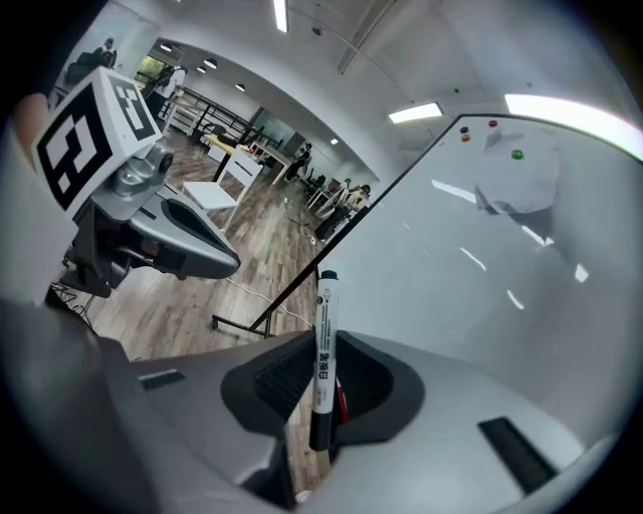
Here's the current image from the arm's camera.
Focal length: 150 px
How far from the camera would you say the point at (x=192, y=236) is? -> 97 mm
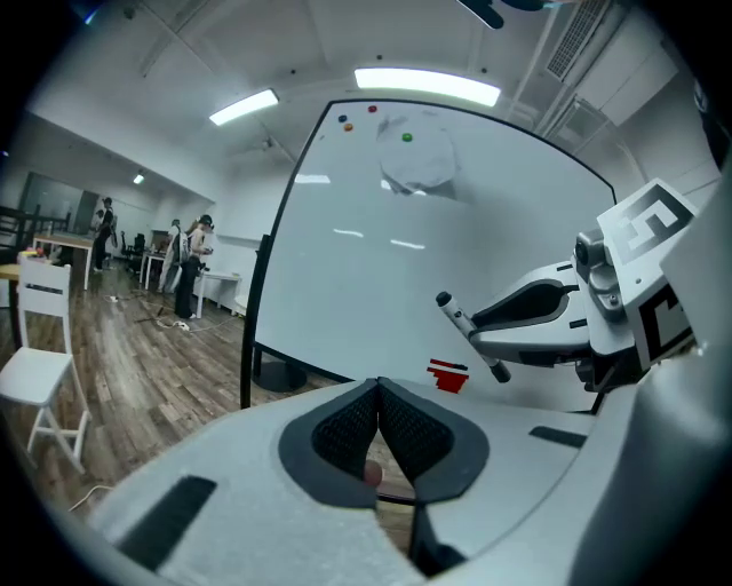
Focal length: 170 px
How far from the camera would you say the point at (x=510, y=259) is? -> 350 mm
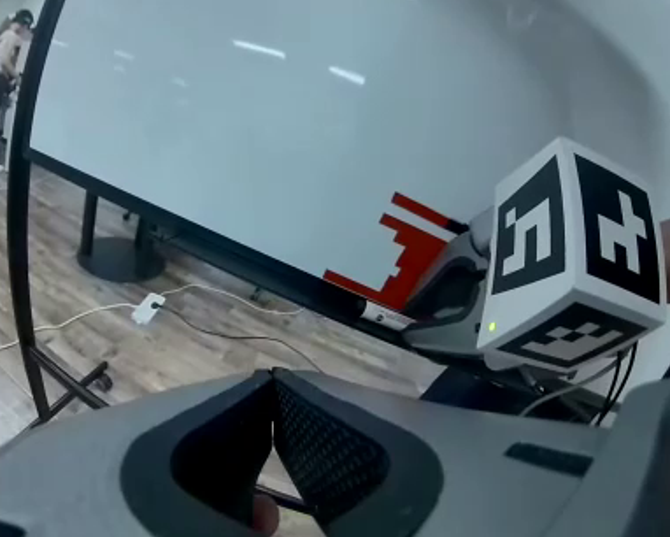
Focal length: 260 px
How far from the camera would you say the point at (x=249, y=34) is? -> 178 mm
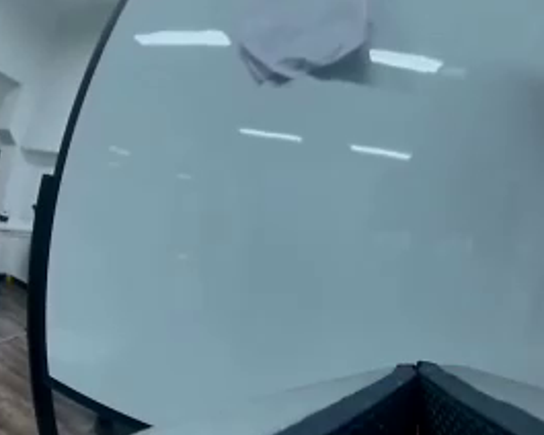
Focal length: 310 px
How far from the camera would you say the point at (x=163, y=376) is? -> 419 mm
